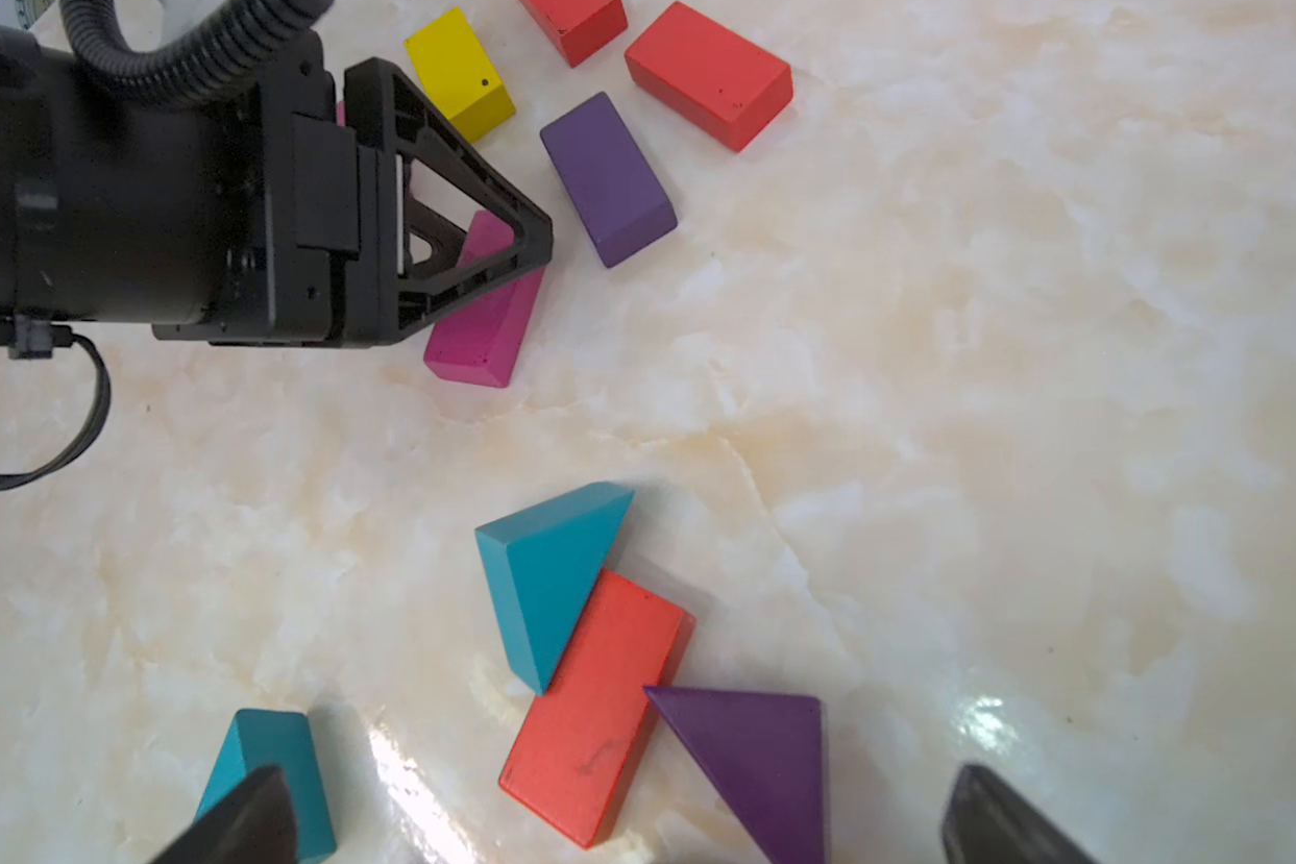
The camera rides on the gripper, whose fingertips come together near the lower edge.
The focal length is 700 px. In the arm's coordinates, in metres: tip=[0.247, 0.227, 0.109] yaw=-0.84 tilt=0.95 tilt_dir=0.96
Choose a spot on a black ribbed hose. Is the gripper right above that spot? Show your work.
Black ribbed hose: at (205, 67)
Going straight down, the gripper lands at: (713, 803)
Offset right in the picture: about -0.067 m
Offset up in the picture: about 0.112 m
Picture right, in the arm's axes = (cos(yaw), sin(yaw)) = (cos(-0.84), sin(-0.84)) = (0.667, -0.745)
Picture up, in the arm's axes = (-sin(yaw), cos(yaw)) = (0.745, 0.667)
Move = offset right * picture right + offset up * picture up = -0.067 * (0.667, -0.745) + 0.112 * (0.745, 0.667) = (0.039, 0.125) m
Goal = tip + move = (0.247, 0.227) + (0.039, 0.125) = (0.286, 0.352) m
Length of the move = sqrt(0.039^2 + 0.125^2) = 0.131 m
Lined up (within 0.02 m)? 0.131 >= 0.02, so no
